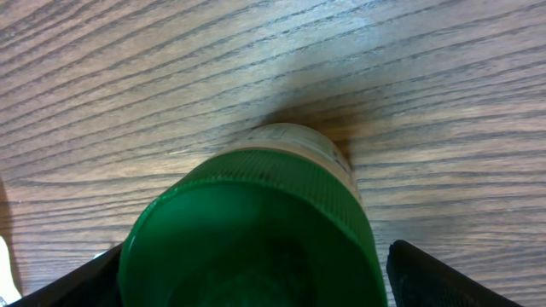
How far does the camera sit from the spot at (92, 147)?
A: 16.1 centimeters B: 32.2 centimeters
A
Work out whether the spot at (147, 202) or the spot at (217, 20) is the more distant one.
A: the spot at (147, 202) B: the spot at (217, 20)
A
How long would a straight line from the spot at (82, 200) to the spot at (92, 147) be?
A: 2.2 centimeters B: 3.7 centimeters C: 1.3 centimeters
B
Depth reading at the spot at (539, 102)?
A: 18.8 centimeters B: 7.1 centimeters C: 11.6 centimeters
C
